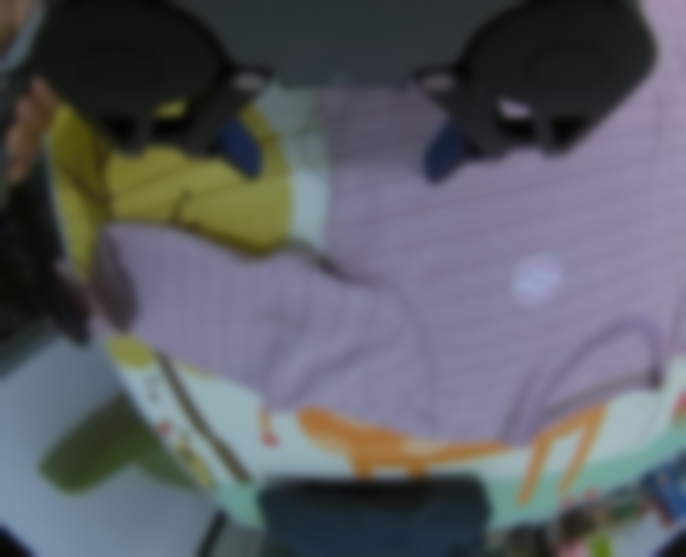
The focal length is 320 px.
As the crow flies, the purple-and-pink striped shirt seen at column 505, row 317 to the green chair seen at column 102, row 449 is 1.197 m.
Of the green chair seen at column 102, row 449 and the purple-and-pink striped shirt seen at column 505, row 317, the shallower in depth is the purple-and-pink striped shirt.
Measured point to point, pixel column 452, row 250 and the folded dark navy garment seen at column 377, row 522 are 0.315 m apart.
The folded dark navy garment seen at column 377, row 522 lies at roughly 0.266 m from the camera.
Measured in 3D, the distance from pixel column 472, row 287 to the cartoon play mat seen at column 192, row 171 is 0.218 m.
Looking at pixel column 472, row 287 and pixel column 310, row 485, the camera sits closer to pixel column 472, row 287.
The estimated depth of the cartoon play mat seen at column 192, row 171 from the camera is 0.216 m.
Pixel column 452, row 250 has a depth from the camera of 0.200 m.
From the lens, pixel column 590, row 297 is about 0.193 m away.
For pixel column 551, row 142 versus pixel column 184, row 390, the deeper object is pixel column 184, row 390.
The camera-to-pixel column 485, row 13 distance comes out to 0.038 m.
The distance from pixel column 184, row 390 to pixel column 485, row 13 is 0.379 m.
